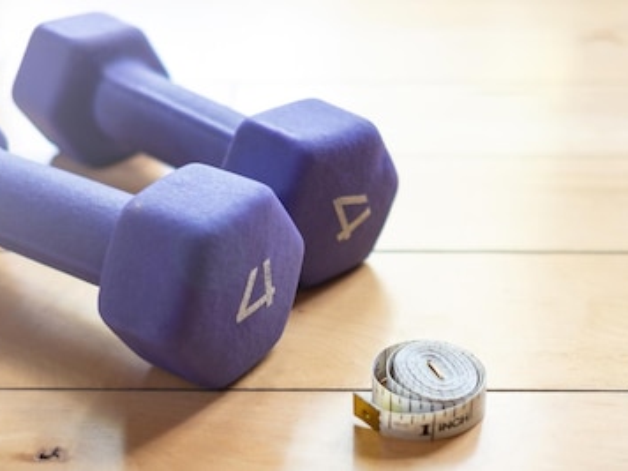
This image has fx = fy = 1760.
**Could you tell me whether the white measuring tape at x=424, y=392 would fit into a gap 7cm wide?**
Yes.

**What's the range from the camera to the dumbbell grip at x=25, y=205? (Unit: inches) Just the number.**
25.5

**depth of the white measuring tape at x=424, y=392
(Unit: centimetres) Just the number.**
61.0

